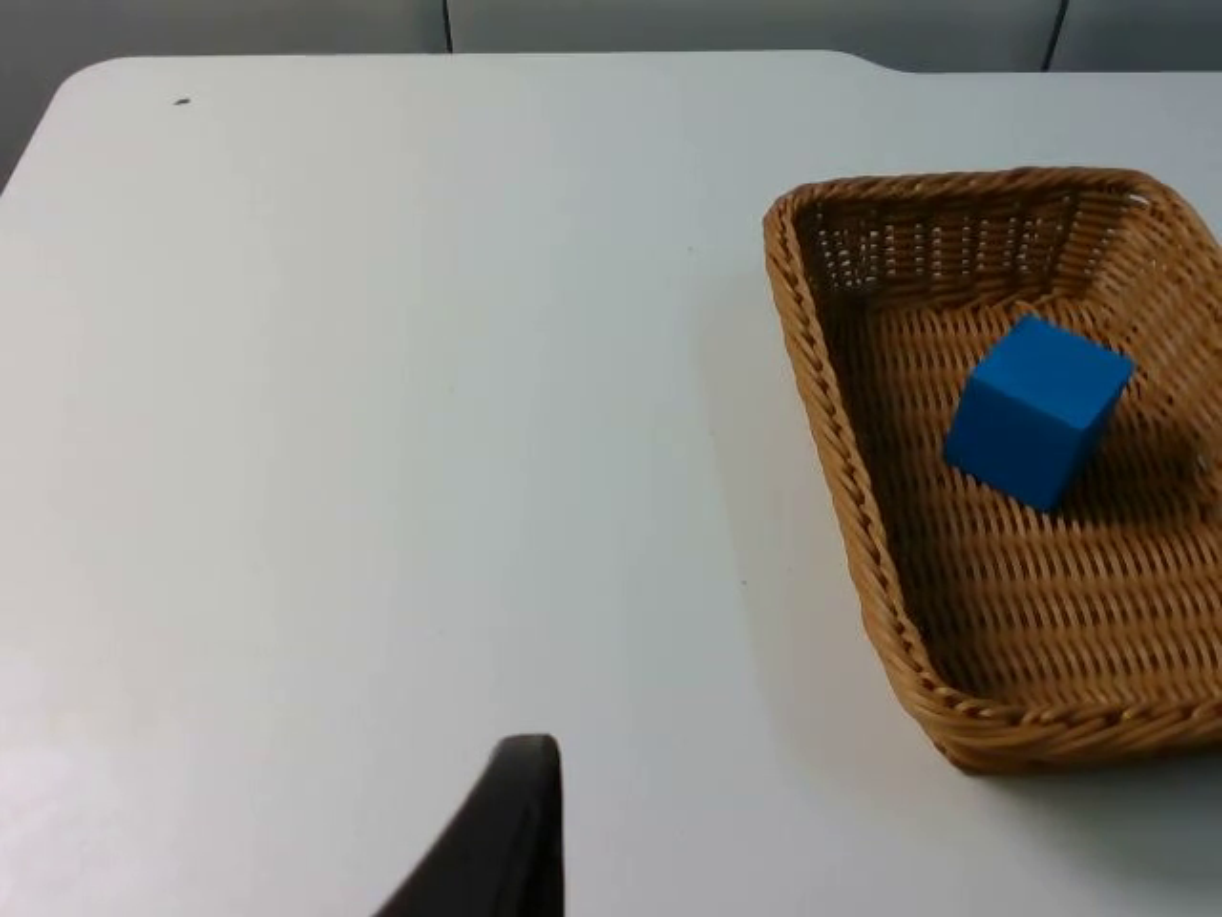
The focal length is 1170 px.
the blue cube at pixel (1041, 396) width (real):
0.054 metres.
depth to the blue cube at pixel (1041, 396):
0.468 metres.
real distance the blue cube at pixel (1041, 396) to the basket at pixel (1045, 640):
0.096 metres.
